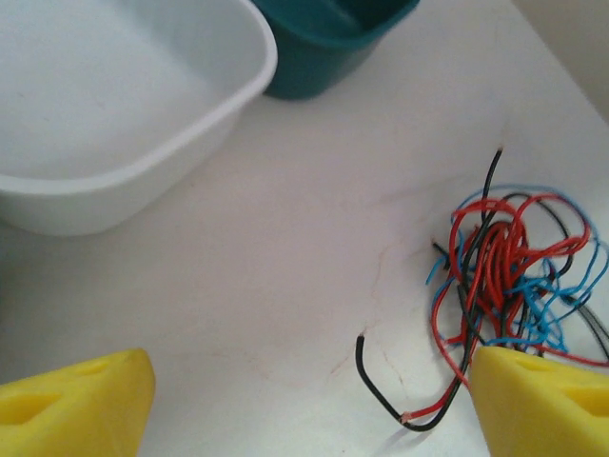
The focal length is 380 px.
If you counted objects on each side of the photo's vertical midline, which side's count, left or right, would include the ribbed white plastic tub at [124, 90]?
(A) right (B) left
(B) left
Suppose the ribbed white plastic tub at [124, 90] gets bumped leftward in the photo. Does that move it toward the centre?
(A) no (B) yes
(A) no
